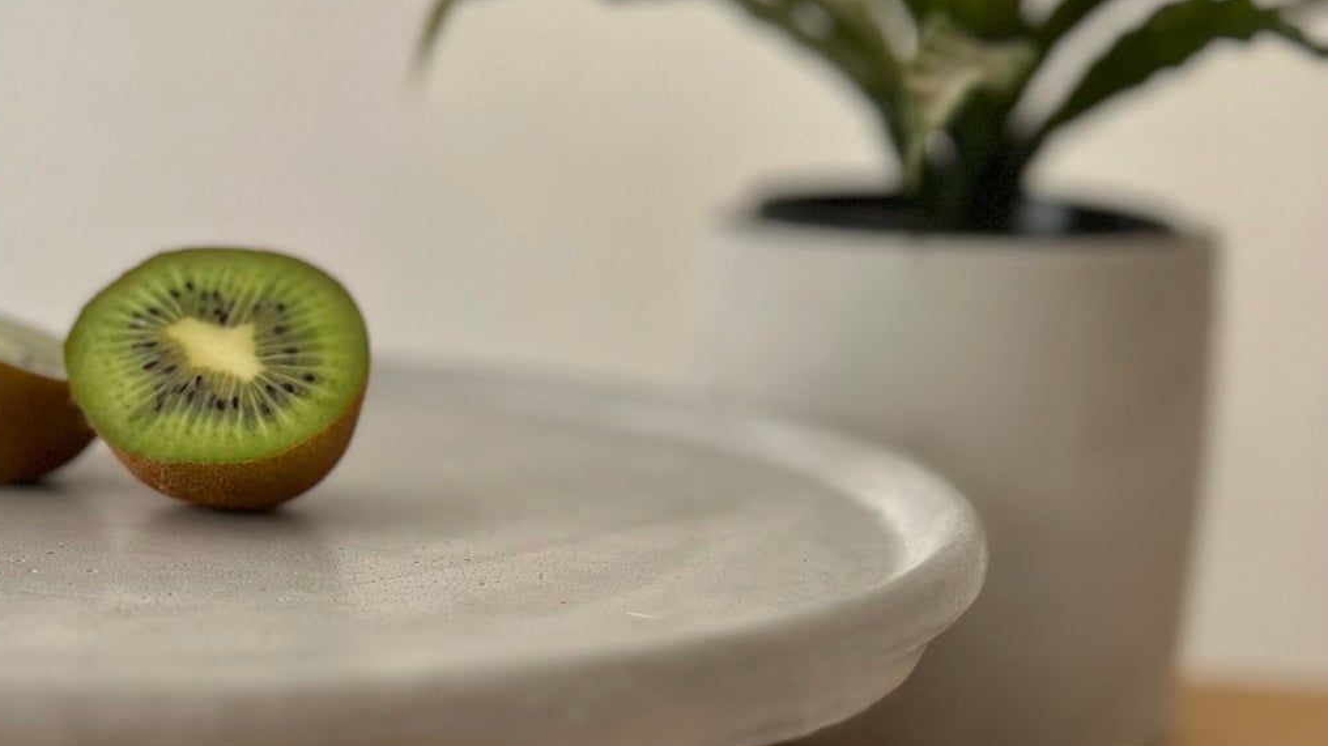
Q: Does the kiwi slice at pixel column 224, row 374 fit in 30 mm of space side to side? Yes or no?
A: No.
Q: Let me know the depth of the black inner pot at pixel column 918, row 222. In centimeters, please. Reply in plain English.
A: The black inner pot at pixel column 918, row 222 sits 66.5 cm from the camera.
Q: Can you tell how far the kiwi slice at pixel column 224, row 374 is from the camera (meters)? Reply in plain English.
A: Seen from the camera, the kiwi slice at pixel column 224, row 374 lies at a depth of 0.524 m.
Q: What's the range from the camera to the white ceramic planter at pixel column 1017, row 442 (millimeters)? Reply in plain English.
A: Along the camera's viewing axis, the white ceramic planter at pixel column 1017, row 442 is 647 mm out.
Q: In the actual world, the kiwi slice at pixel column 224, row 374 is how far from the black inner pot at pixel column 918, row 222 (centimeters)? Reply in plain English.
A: distance from the kiwi slice at pixel column 224, row 374 to the black inner pot at pixel column 918, row 222 is roughly 20.9 cm
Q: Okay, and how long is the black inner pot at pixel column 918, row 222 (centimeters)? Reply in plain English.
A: End to end, the black inner pot at pixel column 918, row 222 spans about 9.7 cm.
